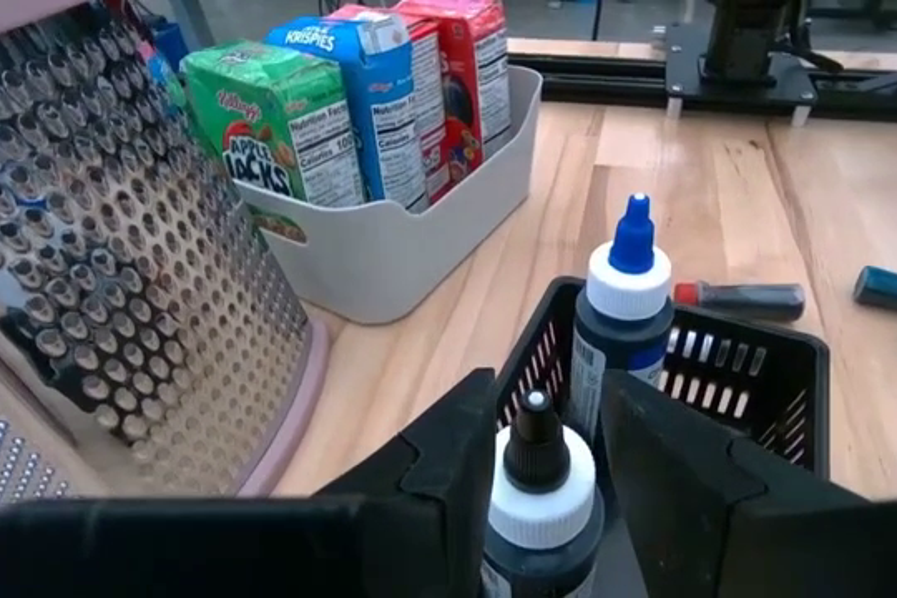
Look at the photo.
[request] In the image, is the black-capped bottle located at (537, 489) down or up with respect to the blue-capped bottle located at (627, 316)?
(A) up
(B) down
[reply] B
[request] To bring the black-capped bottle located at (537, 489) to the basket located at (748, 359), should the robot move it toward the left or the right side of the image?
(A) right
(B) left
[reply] A
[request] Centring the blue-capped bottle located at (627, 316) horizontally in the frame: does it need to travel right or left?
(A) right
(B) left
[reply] B
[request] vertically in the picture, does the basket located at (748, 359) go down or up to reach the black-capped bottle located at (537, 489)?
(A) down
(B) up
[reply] A
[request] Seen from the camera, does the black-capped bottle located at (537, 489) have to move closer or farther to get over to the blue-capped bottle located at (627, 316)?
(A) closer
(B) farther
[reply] B
